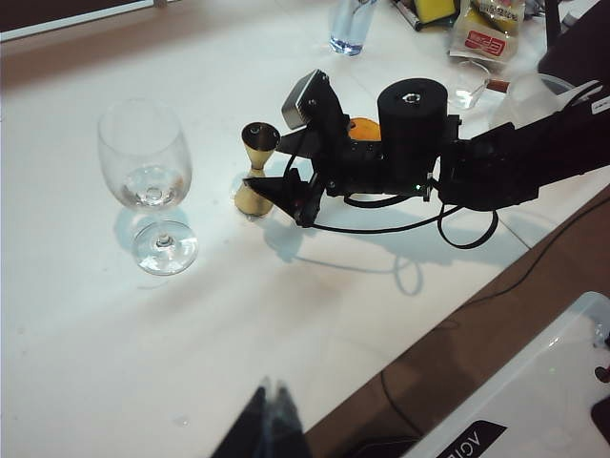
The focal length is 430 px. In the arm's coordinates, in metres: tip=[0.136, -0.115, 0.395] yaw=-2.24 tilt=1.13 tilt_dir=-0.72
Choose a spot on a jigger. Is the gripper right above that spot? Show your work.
Jigger: at (255, 170)
Going straight down, the gripper lands: below the image
Offset right in the image: about -0.031 m
Offset up in the image: about 0.338 m
Image right, in the arm's axes = (cos(yaw), sin(yaw)) = (cos(-2.24), sin(-2.24)) = (-0.620, -0.784)
Image up, in the arm's axes = (-sin(yaw), cos(yaw)) = (0.784, -0.620)
Move = offset right * image right + offset up * image up = -0.031 * (-0.620, -0.784) + 0.338 * (0.784, -0.620) = (0.284, -0.185) m
Goal = tip + move = (0.136, -0.115) + (0.284, -0.185) = (0.420, -0.300) m
Length of the move = sqrt(0.284^2 + (-0.185)^2) = 0.339 m
Lined up (within 0.02 m)? 0.339 >= 0.02, so no
